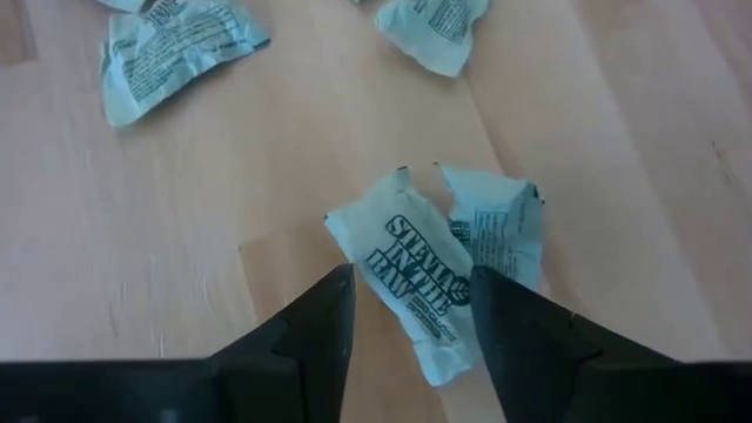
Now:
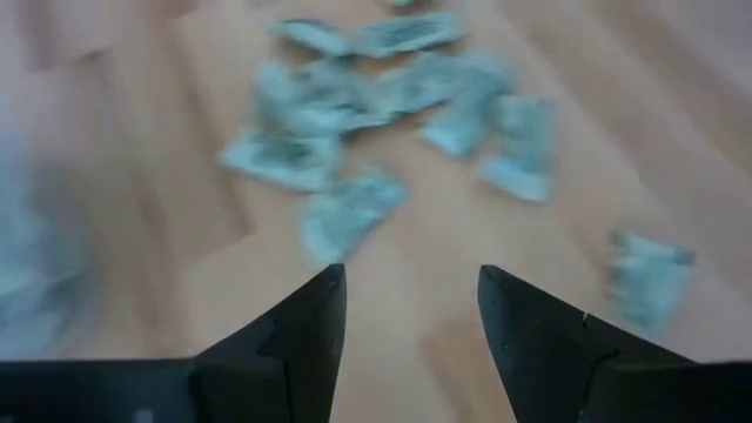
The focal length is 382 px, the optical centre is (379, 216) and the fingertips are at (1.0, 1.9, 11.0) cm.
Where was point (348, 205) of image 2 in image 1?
[172, 37]
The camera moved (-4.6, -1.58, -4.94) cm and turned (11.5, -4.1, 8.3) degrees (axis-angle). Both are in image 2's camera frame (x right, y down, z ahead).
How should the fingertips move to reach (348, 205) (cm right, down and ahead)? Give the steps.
Same point in image 1: (172, 37)
Lens distortion: small
Corrected for the turn = (172, 37) rotated by (-11.5, 4.1, -8.3) degrees = (201, 154)
Disparity in x = 201 − 348 = -147 px
Pixels from centre = 201 − 379 = -178 px
Depth = (focal length × move right − pixels from centre × move ahead) / disparity = (382 × (-4.6) − (-178) × (-4.94)) / (-147) = (-1757.2 − 879.32) / (-147) = -2636.52 / (-147) = 17.9 cm
Right of the camera = (x − centre x) × depth / focal length = (348 − 379) × 17.9 / 382 = -1.5 cm
Down from the camera = (y − centre y) × depth / focal length = (205 − 216) × 17.9 / 382 = -0.5 cm
Offset = (right, down, depth) − fingertips = (-1.5, -0.5, 17.9) − (1.0, 1.9, 11.0) = (-2.5, -2.4, 6.9) cm
If I closed now, would that point be between the fingertips? no
